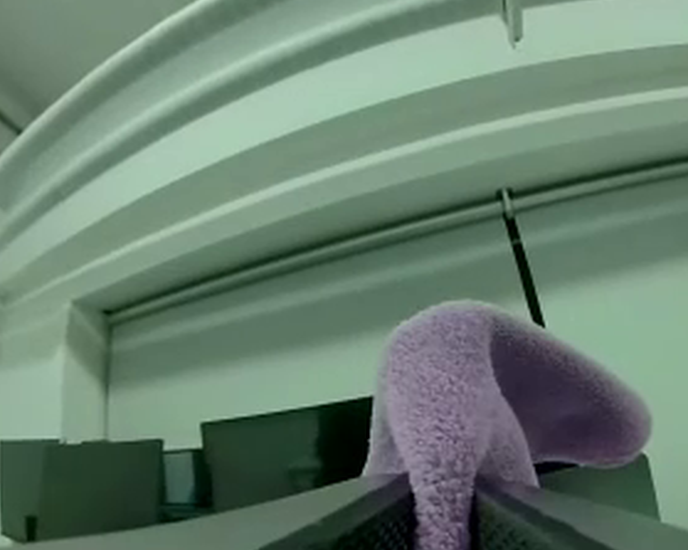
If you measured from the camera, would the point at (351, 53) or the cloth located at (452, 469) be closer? The cloth located at (452, 469).
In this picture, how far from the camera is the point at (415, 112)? 106.6 cm.
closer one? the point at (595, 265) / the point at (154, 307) The point at (595, 265).
